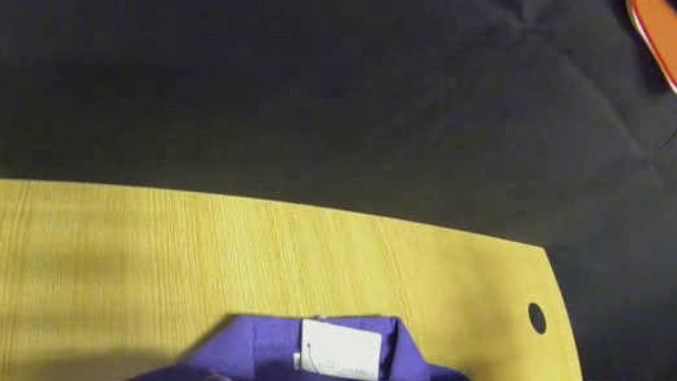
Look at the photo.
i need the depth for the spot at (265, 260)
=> 369 millimeters
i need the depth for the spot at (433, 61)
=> 264 millimeters
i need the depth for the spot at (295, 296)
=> 359 millimeters
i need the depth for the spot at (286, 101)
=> 278 millimeters
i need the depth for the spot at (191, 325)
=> 287 millimeters
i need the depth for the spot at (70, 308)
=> 242 millimeters
